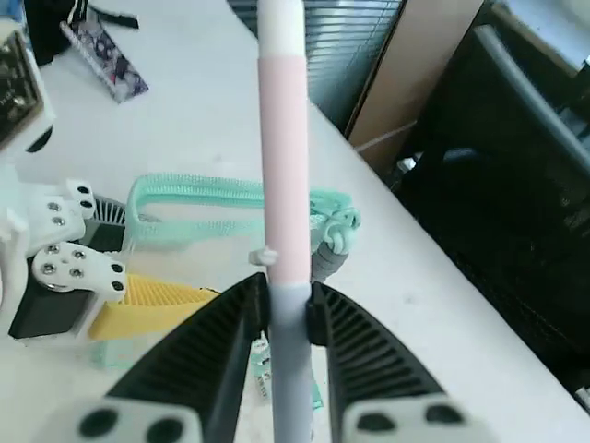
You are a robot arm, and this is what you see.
pixel [519, 157] or pixel [337, 341] in front ... Pixel [337, 341]
pixel [565, 217] or pixel [34, 358] in front ... Pixel [34, 358]
pixel [440, 91] or pixel [21, 360] in front ... Pixel [21, 360]
camera-to-pixel [247, 161] distance ... 52 centimetres
